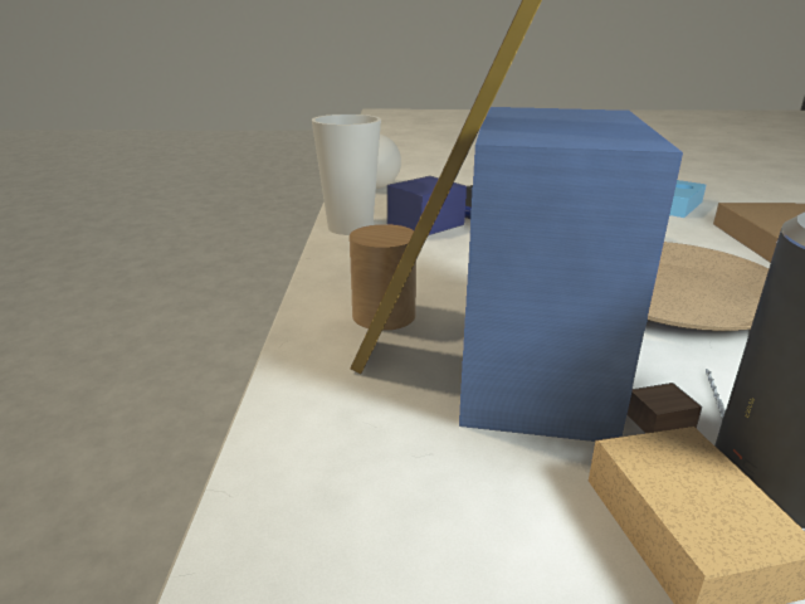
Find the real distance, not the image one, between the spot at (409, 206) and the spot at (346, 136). 91 mm
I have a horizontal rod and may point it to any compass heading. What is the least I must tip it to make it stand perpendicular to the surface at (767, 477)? 0°
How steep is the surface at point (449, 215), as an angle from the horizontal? 90°
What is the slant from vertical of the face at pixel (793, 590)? 0°
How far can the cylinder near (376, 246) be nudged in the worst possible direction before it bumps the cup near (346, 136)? 146 mm
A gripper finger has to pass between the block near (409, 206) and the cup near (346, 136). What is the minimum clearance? 12 mm
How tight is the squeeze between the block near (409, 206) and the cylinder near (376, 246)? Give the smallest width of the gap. 144 mm
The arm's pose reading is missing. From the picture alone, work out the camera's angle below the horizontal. 26°
